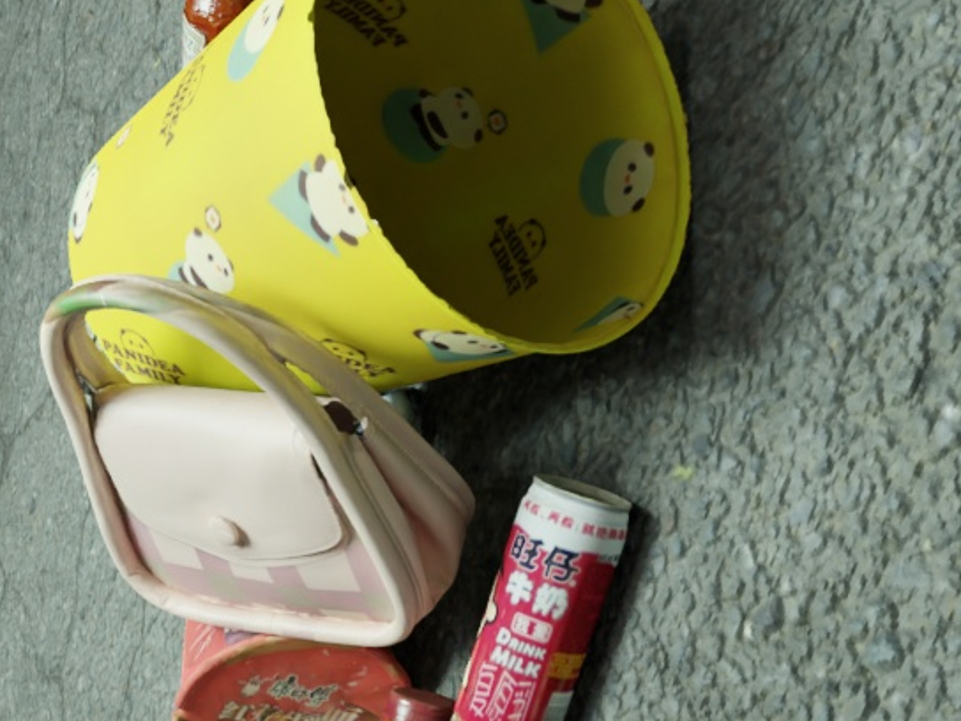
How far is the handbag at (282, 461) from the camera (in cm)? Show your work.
Edges: (38, 346), (460, 557)
True span ≈ 23.5 cm
Apparent span = √((460 - 38)² + (557 - 346)²) = 472 px
Focal length ≈ 1620 px
Distance = focal length · true span / apparent span = 1620 · 23.5 / 472 = 80.7 cm
